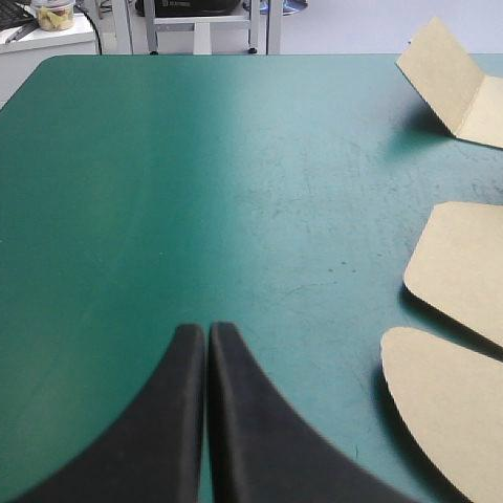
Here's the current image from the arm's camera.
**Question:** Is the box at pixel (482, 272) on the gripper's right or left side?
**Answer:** right

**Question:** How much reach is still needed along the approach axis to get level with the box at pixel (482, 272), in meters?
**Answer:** 0.249m

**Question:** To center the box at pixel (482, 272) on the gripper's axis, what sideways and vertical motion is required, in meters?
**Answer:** 0.207m right, 0.099m down

